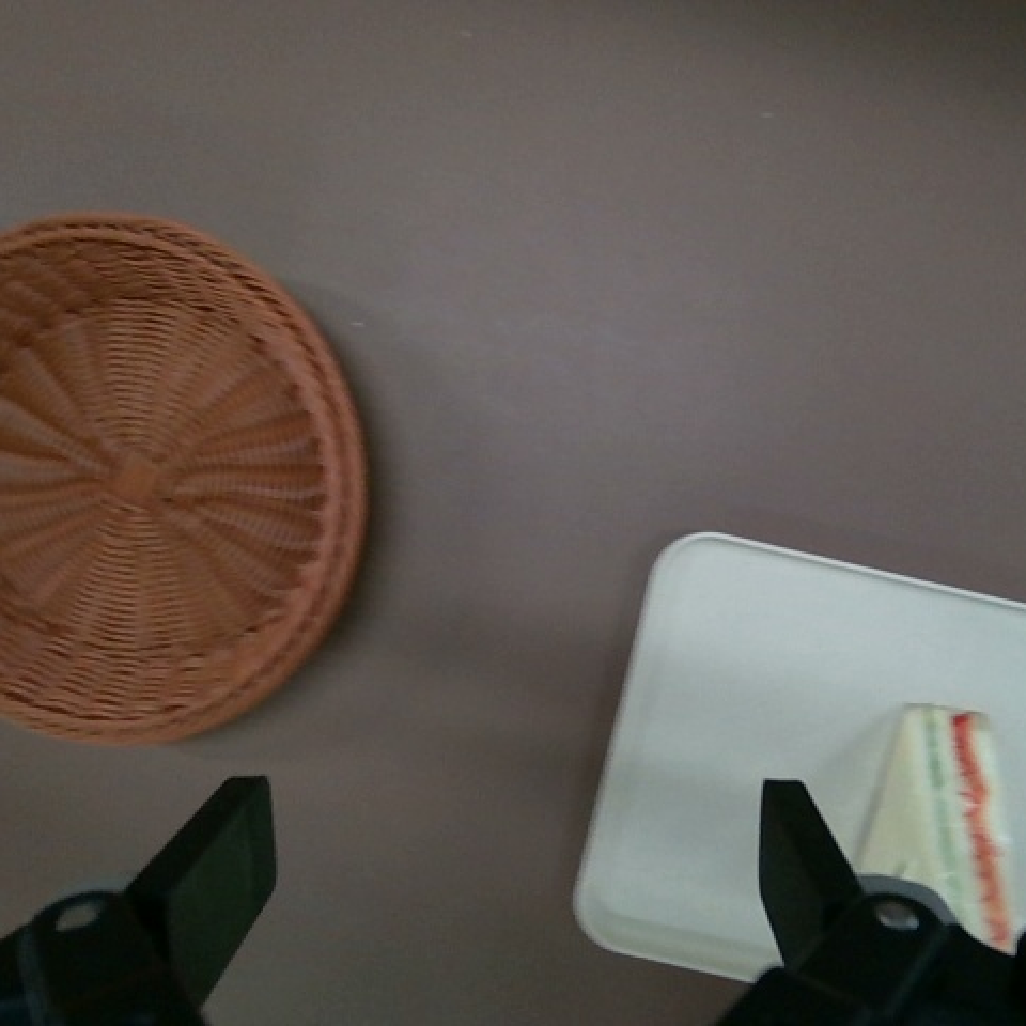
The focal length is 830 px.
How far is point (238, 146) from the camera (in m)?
0.494
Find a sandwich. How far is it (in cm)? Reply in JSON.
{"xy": [947, 821], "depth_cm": 45.4}
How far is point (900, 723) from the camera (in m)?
0.503
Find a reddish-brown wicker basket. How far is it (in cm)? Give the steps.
Pixel: (112, 473)
Edge pixels: (132, 221), (132, 740)
Apparent size = 740 - 221 = 519 px
True size ≈ 28.5 cm
Depth = focal length * true size / apparent size = 830 * 28.5 / 519 = 45.6 cm
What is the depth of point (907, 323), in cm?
49.0
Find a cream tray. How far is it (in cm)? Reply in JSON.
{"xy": [751, 708], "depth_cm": 50.5}
